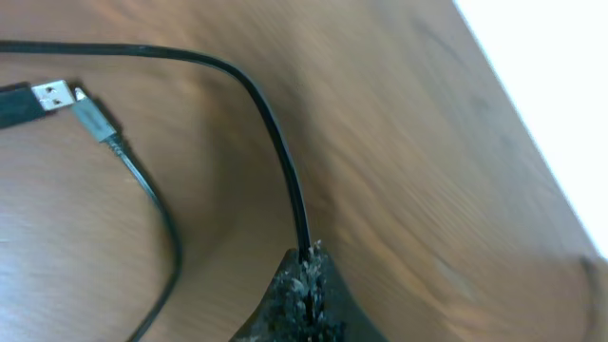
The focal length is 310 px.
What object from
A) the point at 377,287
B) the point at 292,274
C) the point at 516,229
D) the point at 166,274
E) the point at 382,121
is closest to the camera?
the point at 292,274

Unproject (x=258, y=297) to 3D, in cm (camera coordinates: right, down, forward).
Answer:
(-2.7, 8.1, 19.4)

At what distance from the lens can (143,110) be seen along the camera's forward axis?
0.168 m

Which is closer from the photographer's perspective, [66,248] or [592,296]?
[66,248]

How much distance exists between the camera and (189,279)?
0.172 meters

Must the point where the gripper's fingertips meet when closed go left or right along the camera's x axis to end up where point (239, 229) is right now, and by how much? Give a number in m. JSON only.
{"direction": "left", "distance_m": 0.038}

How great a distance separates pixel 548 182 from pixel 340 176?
18.62 inches

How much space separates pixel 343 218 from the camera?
0.799 feet

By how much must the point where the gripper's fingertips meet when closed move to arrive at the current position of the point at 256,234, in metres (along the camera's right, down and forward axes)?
(-0.028, 0.007, 0.104)

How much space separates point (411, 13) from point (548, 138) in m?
0.336

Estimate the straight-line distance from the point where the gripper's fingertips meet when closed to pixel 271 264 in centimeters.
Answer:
11.2

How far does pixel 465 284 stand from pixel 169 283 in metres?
0.308

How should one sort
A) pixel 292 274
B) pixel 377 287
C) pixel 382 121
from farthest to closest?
pixel 382 121, pixel 377 287, pixel 292 274

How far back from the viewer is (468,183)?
36.3 cm

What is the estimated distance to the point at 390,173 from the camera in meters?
0.283

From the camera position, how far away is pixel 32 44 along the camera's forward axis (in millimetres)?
144

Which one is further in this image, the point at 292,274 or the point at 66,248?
the point at 66,248

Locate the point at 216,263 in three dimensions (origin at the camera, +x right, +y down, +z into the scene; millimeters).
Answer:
(-50, 55, 181)

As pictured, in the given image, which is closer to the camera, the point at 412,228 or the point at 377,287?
the point at 377,287

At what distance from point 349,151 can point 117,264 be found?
0.178 metres

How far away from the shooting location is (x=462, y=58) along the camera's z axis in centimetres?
38.9

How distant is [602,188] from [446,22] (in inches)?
16.39

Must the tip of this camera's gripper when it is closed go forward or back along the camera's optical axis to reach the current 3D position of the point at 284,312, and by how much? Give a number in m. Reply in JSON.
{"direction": "back", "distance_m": 0.035}

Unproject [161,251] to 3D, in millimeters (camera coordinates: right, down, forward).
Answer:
(-75, 44, 165)

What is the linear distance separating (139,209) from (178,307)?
5.7cm

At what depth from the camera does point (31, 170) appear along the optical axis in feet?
0.453

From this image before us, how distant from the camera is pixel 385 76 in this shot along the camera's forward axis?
0.969 ft
